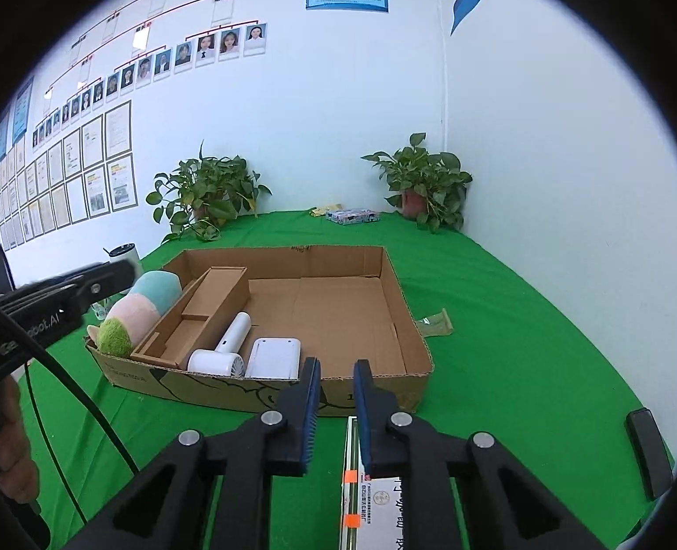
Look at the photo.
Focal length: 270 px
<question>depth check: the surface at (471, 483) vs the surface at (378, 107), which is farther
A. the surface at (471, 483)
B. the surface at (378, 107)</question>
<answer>B.</answer>
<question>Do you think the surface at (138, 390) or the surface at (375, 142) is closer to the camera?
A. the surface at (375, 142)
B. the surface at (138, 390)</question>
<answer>B.</answer>
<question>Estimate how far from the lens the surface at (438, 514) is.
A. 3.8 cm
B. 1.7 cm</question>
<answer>A.</answer>
